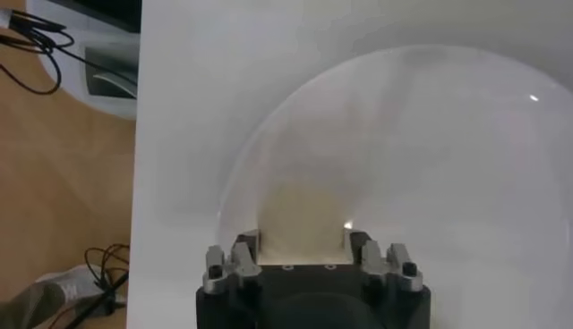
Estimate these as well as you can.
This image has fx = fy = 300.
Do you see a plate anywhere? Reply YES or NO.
YES

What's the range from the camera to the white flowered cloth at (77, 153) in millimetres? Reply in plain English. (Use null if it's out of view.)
null

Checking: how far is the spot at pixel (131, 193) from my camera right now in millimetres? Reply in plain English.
Close to 1054 millimeters.

